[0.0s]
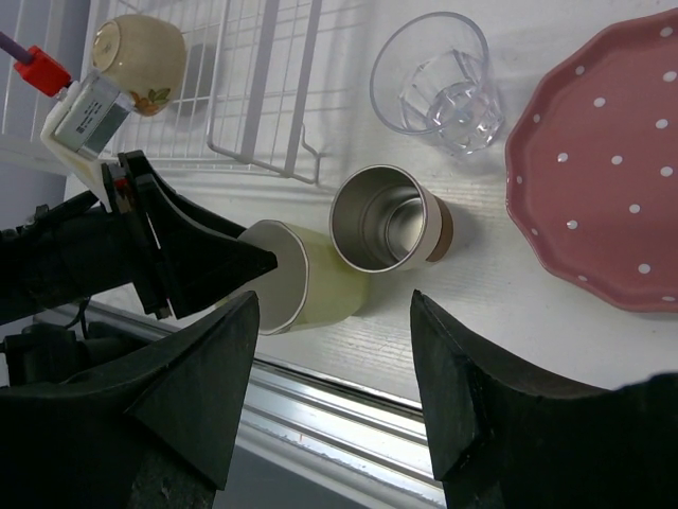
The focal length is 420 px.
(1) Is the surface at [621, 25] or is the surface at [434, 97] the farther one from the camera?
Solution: the surface at [434, 97]
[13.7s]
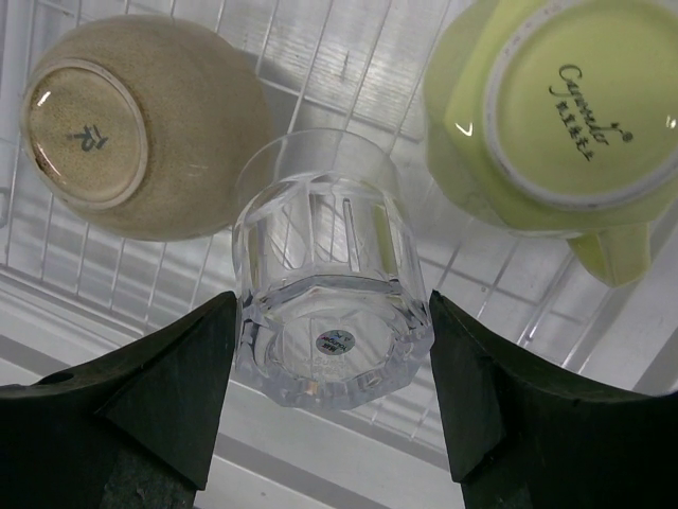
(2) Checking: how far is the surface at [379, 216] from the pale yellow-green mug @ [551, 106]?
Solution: 6.6 centimetres
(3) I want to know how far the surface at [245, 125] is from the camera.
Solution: 19.8 centimetres
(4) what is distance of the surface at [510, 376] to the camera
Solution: 7.7 centimetres
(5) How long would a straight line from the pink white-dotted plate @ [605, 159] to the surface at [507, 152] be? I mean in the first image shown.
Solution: 6.5 centimetres
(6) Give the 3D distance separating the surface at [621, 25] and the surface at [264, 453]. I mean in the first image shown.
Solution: 48.2 centimetres
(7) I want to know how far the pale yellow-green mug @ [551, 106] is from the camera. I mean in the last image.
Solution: 9.5 centimetres
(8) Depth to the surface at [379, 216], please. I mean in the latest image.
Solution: 14.6 centimetres
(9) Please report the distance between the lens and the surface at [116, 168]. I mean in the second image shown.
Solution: 17.0 centimetres
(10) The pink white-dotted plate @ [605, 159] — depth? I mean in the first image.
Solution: 28.8 centimetres
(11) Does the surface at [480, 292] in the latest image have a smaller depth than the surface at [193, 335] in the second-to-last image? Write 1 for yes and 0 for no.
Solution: 0
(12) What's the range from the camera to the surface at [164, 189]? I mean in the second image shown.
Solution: 17.8 centimetres
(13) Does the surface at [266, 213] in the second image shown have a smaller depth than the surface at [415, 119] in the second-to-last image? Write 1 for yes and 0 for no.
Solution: 1
